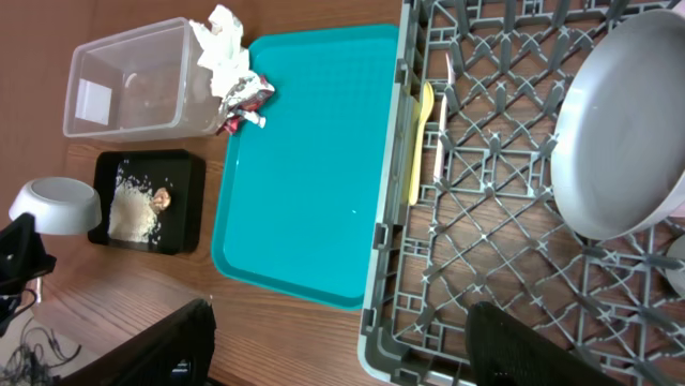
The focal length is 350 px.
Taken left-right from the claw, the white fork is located 0.127m right.
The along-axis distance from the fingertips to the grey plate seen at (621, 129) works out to 0.229m.
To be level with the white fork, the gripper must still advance 0.360m.
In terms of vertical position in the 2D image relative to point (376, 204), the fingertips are further down.
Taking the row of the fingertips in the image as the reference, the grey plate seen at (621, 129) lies above it.
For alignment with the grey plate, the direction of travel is right.
